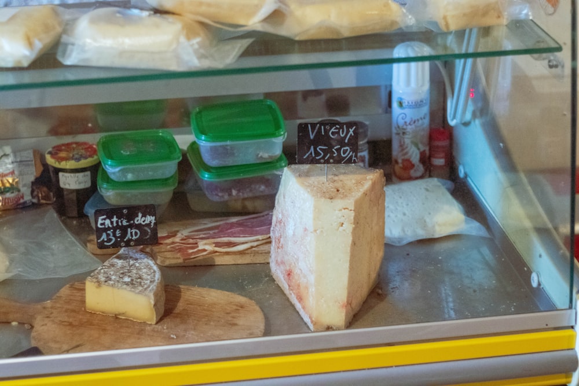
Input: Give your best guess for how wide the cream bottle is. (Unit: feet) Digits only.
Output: 0.2
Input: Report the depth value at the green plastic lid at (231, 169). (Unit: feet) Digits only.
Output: 5.3
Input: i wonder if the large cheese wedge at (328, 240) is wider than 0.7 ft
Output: No
